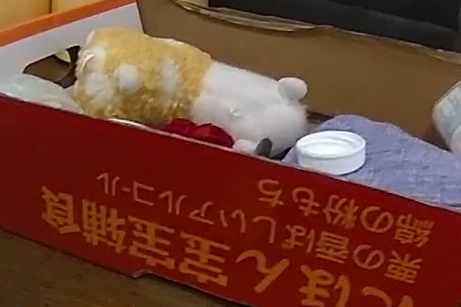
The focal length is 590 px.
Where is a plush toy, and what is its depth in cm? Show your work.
Location: (178, 88)
Endpoints: (76, 64), (305, 117)
Apparent size = sqrt((305 - 76)^2 + (117 - 64)^2) = 235 px
Actual size: about 12.8 cm
Depth = focal length * actual size / apparent size = 590 * 12.8 / 235 = 32.1 cm
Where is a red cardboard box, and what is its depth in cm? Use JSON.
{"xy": [186, 238], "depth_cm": 21.8}
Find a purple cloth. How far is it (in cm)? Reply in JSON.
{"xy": [423, 175], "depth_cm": 21.7}
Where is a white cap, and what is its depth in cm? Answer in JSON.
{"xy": [332, 153], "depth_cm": 23.9}
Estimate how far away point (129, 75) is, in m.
0.284
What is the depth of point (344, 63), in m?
0.388
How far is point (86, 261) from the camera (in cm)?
24.9
